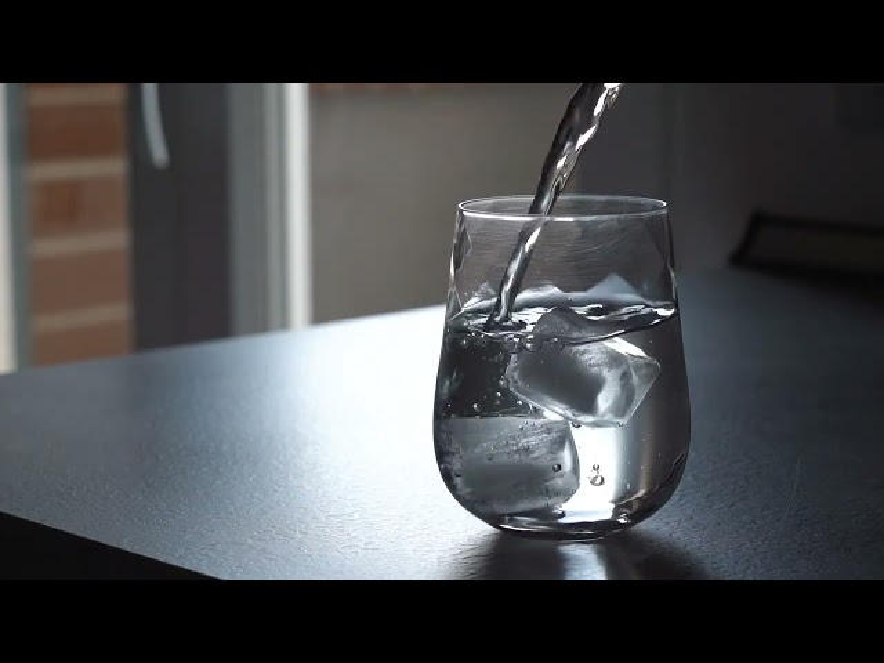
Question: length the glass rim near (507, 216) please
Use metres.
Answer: Approx. 0.070 m

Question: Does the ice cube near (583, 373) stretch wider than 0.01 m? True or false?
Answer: True

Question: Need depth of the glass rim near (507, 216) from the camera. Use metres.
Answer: Approx. 0.704 m

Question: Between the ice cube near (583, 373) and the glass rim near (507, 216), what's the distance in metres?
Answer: Approx. 0.059 m

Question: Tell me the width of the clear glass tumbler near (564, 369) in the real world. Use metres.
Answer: Approx. 0.080 m

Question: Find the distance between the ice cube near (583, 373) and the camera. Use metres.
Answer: Approx. 0.688 m

